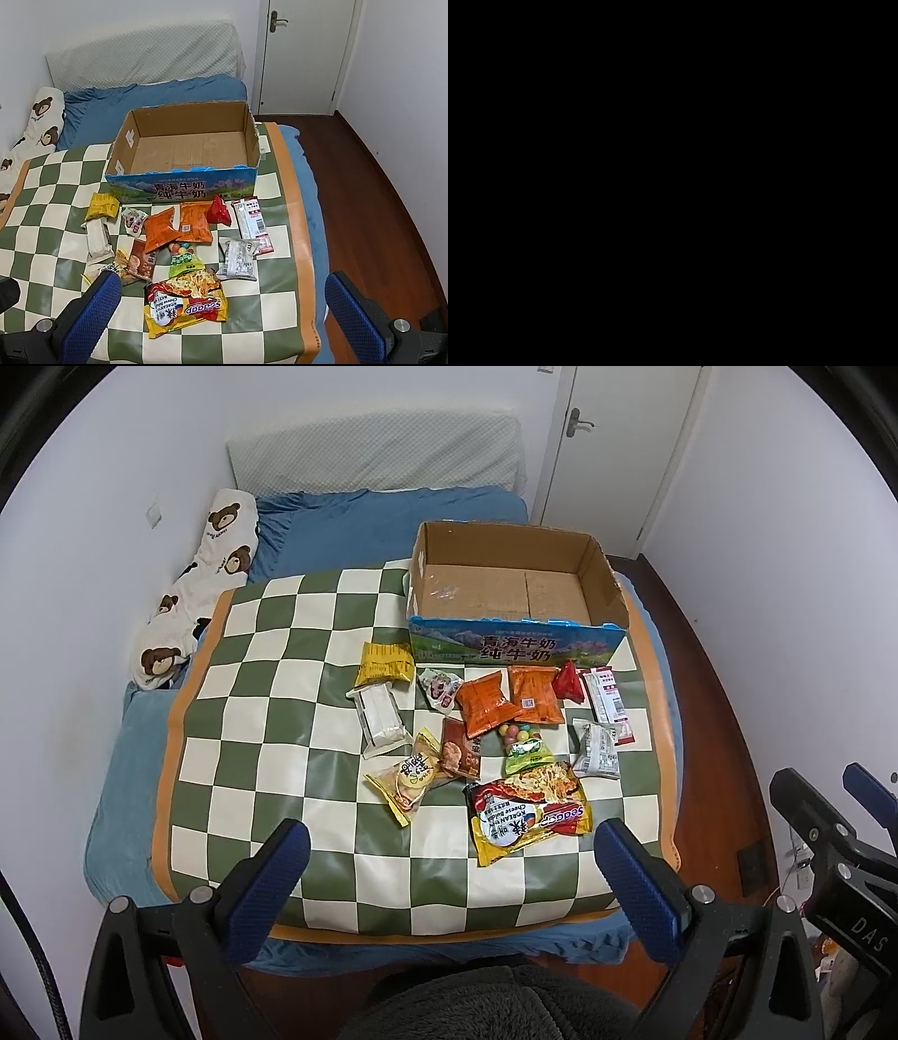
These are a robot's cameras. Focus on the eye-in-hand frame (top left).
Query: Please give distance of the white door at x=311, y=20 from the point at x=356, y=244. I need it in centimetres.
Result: 149.1 centimetres
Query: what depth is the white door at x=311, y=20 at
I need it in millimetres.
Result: 1362 millimetres
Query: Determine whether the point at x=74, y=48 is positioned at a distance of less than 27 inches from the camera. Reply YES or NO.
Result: NO
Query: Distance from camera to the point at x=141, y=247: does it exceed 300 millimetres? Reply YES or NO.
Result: YES
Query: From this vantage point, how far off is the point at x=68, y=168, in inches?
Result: 21.6 inches
